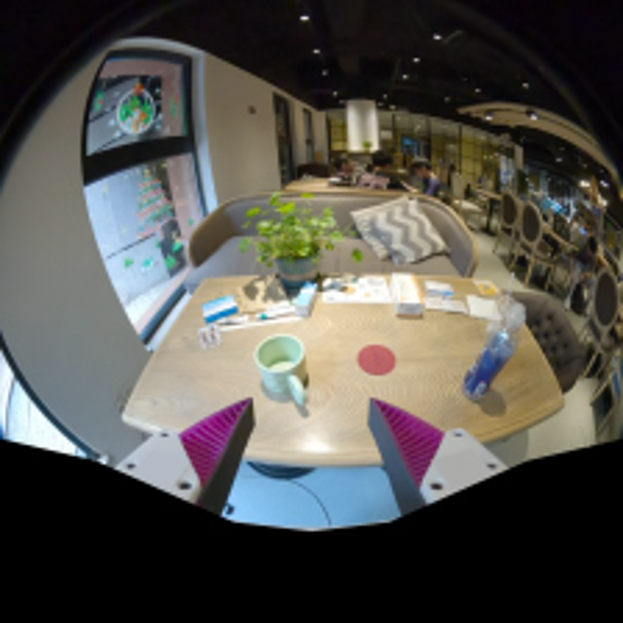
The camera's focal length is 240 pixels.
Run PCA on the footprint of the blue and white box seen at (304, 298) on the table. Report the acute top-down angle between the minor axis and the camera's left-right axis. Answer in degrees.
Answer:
16
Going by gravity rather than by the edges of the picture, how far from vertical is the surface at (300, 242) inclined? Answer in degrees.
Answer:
42
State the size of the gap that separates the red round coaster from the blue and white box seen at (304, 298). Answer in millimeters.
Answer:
187
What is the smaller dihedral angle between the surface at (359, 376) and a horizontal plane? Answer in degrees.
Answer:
0
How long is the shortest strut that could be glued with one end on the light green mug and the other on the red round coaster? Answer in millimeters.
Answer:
127
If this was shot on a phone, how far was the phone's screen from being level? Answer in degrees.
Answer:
51
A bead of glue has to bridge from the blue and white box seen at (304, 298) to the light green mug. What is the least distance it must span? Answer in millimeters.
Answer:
155
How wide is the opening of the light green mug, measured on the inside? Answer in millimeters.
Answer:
95
